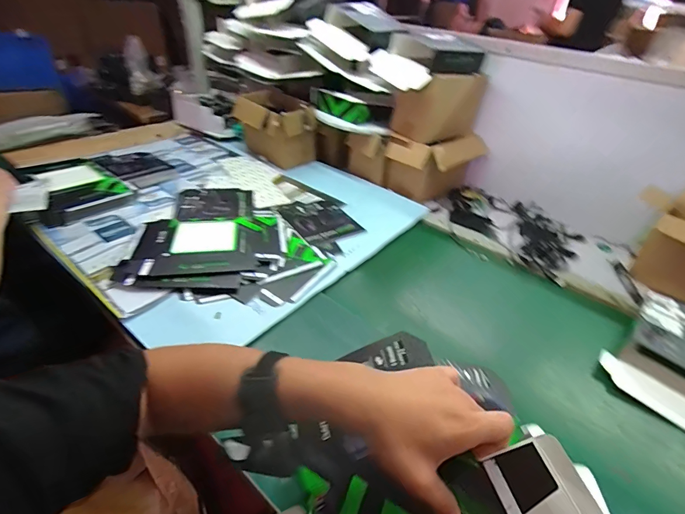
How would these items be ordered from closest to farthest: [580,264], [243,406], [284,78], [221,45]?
[243,406], [580,264], [284,78], [221,45]

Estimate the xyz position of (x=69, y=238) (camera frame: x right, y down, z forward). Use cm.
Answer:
(-57.7, -4.0, 79.0)

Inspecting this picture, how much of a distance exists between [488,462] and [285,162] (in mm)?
1111

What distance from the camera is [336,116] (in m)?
1.122

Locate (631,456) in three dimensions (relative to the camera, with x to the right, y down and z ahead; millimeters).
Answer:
(417, 288, 540)

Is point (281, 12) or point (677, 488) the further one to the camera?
point (281, 12)

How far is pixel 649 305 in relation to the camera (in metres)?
0.700

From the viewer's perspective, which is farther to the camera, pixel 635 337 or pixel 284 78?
pixel 284 78

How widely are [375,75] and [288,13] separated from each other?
0.326 metres

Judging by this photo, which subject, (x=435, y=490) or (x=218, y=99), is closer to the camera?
(x=435, y=490)

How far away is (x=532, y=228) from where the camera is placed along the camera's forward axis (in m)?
1.014

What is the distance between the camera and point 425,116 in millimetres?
993

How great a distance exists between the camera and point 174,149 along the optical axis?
1179 mm

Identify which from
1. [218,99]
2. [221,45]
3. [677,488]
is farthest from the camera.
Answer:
[218,99]

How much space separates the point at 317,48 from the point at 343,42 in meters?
0.078

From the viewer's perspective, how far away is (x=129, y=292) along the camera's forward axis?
662mm

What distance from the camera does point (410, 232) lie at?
936 mm

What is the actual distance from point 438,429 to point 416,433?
0.018 m

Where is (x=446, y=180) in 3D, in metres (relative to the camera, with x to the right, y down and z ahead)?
(0.295, -0.218, 1.062)

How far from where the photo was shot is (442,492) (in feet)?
0.995

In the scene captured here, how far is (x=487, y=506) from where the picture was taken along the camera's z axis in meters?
0.309

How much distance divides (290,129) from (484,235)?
0.619 m

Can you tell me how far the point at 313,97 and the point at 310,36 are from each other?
0.549ft
